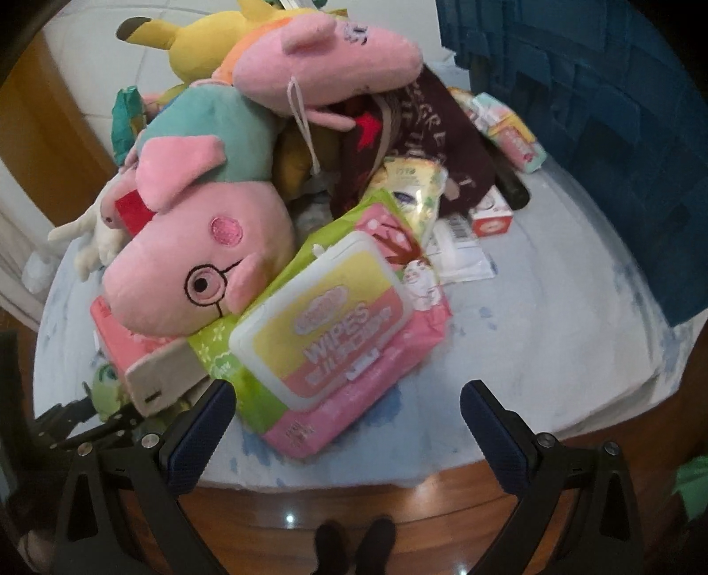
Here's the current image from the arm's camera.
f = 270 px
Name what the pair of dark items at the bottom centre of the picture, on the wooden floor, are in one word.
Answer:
Shoes
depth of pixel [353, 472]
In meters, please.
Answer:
about 0.147 m
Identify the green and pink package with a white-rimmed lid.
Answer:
It is a pack of wipes.
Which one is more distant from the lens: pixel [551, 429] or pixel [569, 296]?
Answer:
pixel [569, 296]
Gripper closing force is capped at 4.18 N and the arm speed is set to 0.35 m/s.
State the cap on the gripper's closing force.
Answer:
The gripper's closing force is capped at 4.18 N.
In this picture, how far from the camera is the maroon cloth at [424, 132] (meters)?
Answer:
about 0.190 m
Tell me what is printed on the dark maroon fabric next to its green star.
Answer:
The star on the maroon fabric is red, not green, and there is pale lettering printed near it.
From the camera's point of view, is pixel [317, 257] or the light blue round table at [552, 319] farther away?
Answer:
the light blue round table at [552, 319]
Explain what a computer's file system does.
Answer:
A file system organises how data is stored, named and retrieved on a storage device.
